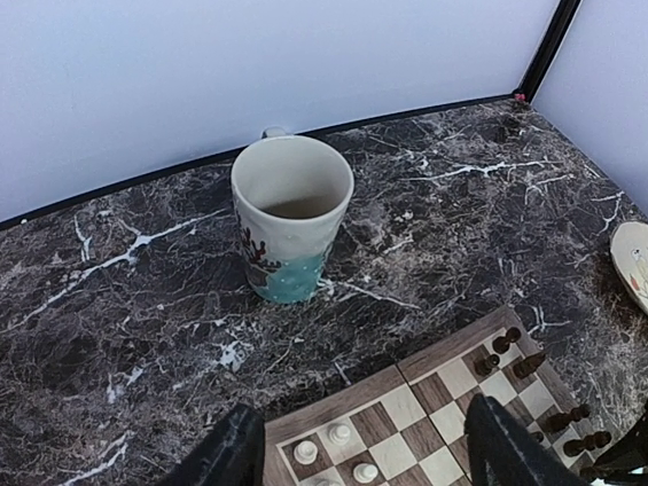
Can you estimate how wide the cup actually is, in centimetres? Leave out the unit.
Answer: 8
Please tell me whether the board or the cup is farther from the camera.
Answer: cup
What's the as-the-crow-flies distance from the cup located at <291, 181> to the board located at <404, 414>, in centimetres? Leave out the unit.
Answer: 22
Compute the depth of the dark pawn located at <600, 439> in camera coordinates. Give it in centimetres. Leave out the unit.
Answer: 25
